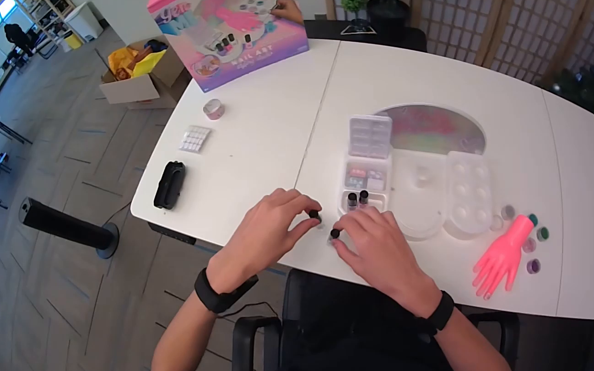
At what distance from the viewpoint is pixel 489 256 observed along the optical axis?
1.368 ft

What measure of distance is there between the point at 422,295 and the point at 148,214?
1.950ft

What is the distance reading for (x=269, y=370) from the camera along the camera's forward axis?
0.614 metres

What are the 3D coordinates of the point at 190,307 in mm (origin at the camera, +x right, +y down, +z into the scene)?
(-145, 163, 336)

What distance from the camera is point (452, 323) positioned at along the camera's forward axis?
32.1 centimetres

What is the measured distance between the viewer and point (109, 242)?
4.966ft

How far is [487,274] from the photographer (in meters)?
0.410

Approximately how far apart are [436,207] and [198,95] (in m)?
0.652

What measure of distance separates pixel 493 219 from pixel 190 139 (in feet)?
2.270

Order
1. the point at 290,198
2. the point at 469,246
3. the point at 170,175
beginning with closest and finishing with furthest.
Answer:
1. the point at 290,198
2. the point at 469,246
3. the point at 170,175

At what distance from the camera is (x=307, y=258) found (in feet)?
1.658

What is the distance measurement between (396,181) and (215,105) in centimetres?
46.0

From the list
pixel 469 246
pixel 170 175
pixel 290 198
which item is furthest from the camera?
pixel 170 175

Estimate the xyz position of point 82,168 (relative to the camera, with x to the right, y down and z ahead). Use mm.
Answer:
(-1870, -193, 1928)

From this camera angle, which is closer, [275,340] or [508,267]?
[508,267]

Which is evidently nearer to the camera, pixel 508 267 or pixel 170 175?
pixel 508 267

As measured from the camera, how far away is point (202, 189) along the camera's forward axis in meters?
0.609

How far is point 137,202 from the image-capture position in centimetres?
62.5

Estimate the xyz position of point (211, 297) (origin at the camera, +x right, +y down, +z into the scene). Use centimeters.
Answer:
(-11.2, 14.5, 33.3)

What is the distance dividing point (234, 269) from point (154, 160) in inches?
18.47

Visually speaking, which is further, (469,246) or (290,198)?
(469,246)

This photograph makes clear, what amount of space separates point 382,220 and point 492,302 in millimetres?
279

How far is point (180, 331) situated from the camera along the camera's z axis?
1.068 feet
